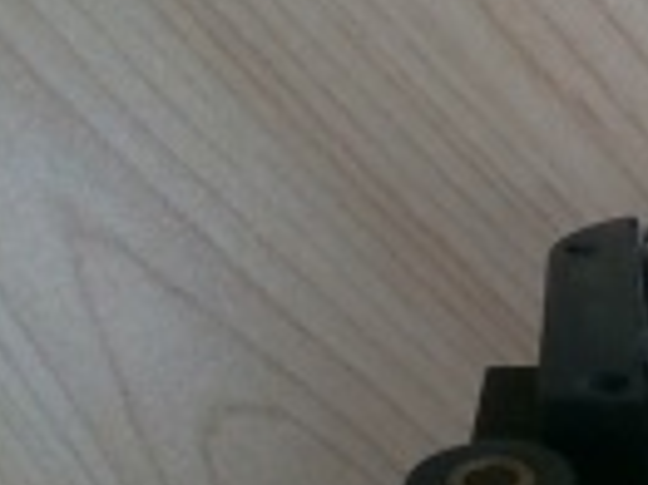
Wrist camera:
Input: What distance is point (314, 86) from the camera at?
Output: 13.1 cm
Input: distance from camera to point (338, 269)?
Output: 13.1 cm
Input: When you look at this picture and think about how far things are from the camera, which would you say is nearer, point (12, 378) or point (447, 56)?
Output: Point (447, 56)
Input: Give me the depth of point (249, 329).
Output: 13.5 cm
Input: How much distance separates the camera from point (244, 249)?
Output: 13.5 cm
Input: depth from camera for point (482, 264)
Output: 12.5 cm
Input: How far would I have to move to get from point (244, 249) to point (447, 56) in a straight line?
Output: 3.4 cm
